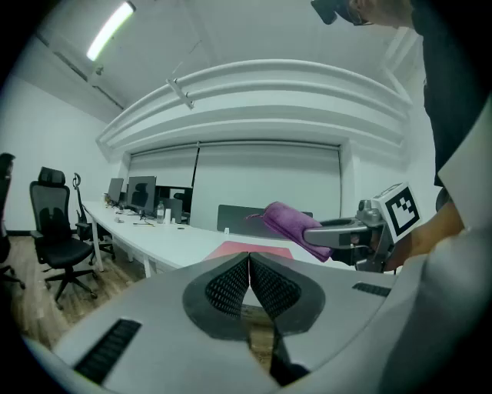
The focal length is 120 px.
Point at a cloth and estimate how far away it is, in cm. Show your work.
Pixel: (282, 219)
Edge pixels: (287, 237), (301, 212)
Size in the image = sqrt((301 - 287)^2 + (237 - 212)^2) = 29 px
Physical size ≈ 5.1 cm
Depth = focal length * physical size / size in the image = 120 * 5.1 / 29 = 21.1 cm
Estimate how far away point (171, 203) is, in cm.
106.1
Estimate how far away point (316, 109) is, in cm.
90.8
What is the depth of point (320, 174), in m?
1.144
